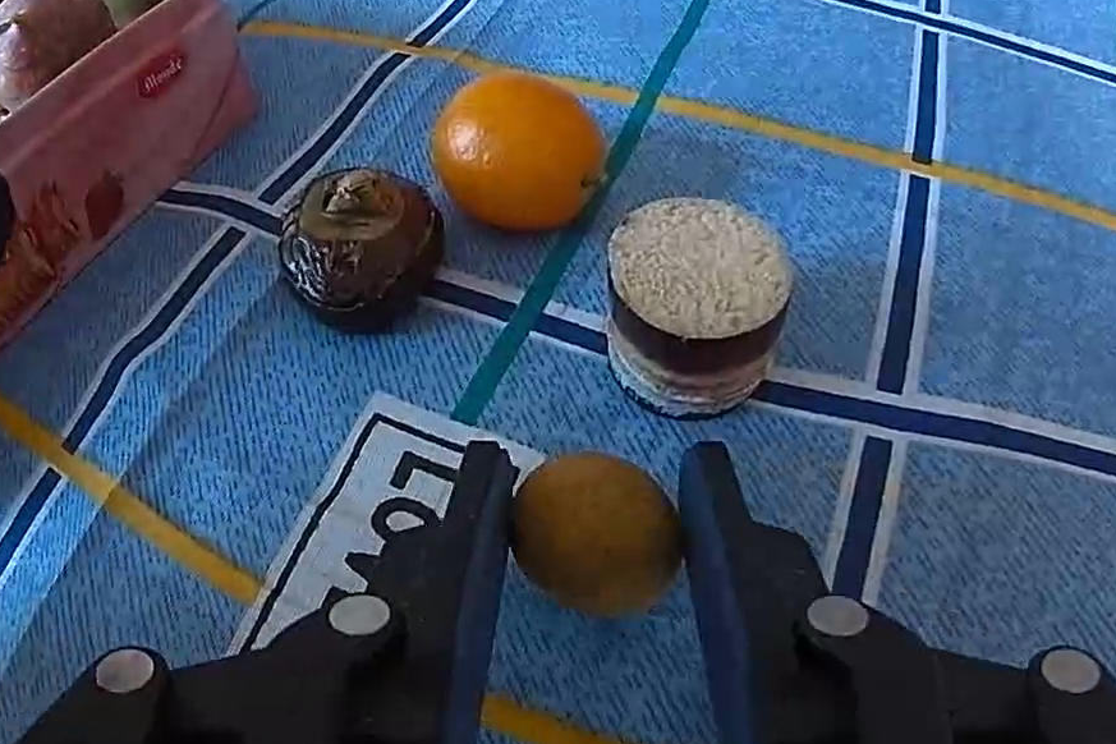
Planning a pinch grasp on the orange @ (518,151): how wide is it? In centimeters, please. 3.8 centimeters
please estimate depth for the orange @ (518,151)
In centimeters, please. 16.8 centimeters
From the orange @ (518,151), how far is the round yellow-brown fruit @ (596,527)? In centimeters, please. 8.8 centimeters
